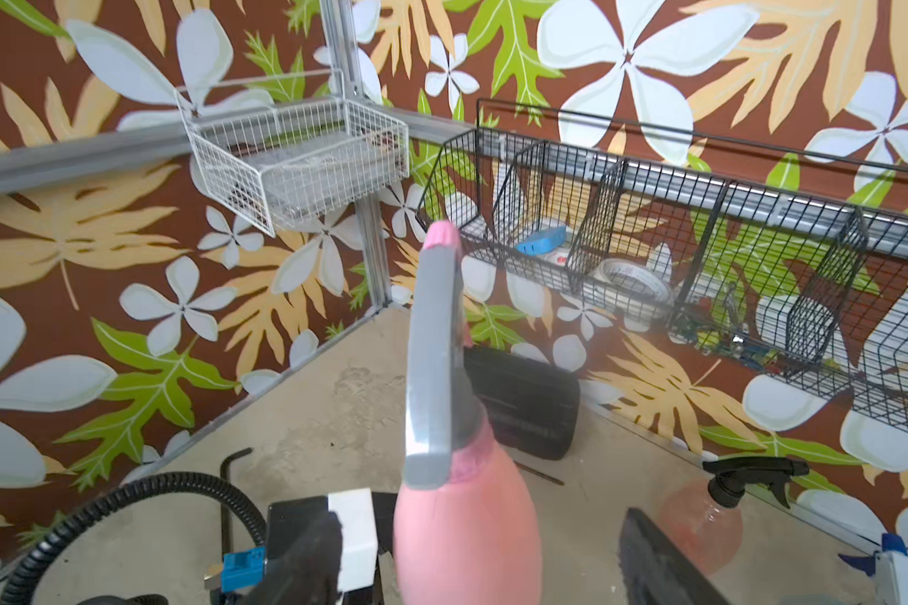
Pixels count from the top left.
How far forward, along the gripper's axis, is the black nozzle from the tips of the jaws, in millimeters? 231
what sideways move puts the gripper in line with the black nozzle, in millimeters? 280 to the right
